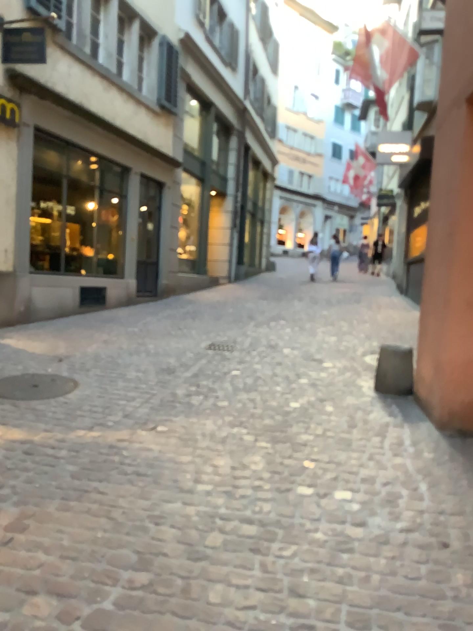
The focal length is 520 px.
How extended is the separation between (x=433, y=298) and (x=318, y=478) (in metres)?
1.86

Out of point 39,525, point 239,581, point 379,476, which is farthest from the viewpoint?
point 379,476

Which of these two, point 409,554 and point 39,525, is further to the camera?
point 39,525

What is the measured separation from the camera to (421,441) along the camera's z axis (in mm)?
3301

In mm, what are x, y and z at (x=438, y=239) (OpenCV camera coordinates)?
(1527, -522, 3875)

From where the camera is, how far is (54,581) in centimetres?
191

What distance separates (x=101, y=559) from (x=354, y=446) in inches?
67.8

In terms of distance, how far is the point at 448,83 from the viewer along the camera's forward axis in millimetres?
3781

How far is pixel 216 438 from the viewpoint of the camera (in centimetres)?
331

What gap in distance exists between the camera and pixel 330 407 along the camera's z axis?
3926mm

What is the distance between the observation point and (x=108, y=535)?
7.27ft

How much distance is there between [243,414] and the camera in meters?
3.77

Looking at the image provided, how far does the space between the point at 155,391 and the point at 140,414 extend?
1.73ft

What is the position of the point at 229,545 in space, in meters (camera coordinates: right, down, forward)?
(-0.03, 0.99, 2.15)

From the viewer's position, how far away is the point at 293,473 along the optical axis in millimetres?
2820

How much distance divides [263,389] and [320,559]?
2.32 metres

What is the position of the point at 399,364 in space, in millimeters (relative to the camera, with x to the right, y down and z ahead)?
(1375, 472, 4332)

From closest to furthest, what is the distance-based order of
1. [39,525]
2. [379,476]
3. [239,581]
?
[239,581] → [39,525] → [379,476]

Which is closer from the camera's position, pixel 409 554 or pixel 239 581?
pixel 239 581

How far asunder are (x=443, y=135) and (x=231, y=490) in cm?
294

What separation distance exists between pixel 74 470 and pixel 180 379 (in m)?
1.85

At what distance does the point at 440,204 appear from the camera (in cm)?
385
